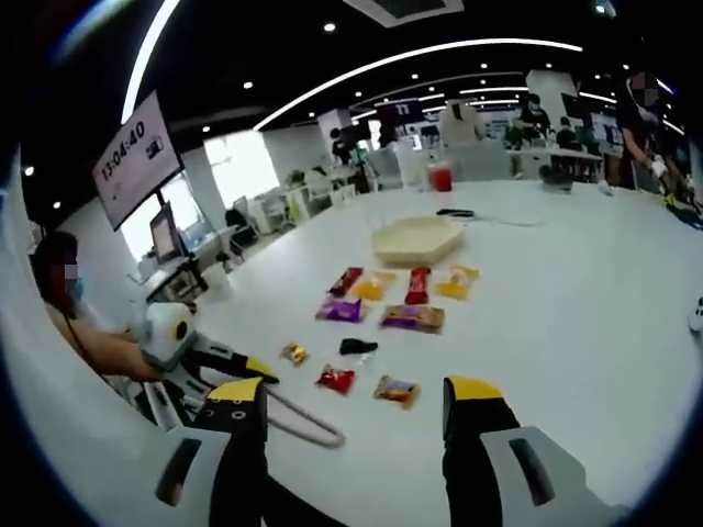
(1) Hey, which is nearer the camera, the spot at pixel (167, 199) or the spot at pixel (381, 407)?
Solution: The spot at pixel (381, 407) is nearer.
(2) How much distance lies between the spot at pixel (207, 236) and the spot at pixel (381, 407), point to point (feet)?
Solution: About 9.0 ft apart.
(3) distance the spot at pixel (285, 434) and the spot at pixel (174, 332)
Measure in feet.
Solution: That's roughly 0.5 ft.
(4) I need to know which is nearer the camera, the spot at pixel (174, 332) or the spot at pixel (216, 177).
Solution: It's the spot at pixel (174, 332).
